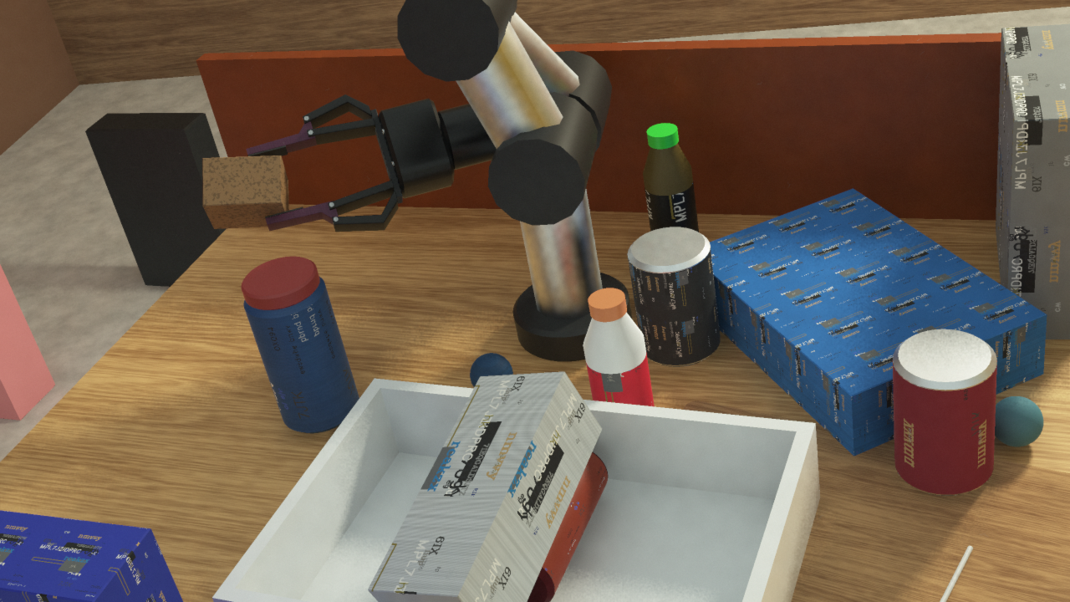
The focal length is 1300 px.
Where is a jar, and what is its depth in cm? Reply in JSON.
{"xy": [299, 344], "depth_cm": 113.9}
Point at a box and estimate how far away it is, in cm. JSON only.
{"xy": [493, 495], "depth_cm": 89.6}
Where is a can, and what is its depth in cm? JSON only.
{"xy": [675, 295], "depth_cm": 114.4}
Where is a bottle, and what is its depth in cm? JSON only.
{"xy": [669, 181], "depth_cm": 127.3}
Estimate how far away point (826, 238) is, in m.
1.21
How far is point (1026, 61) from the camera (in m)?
1.11
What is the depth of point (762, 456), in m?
1.00
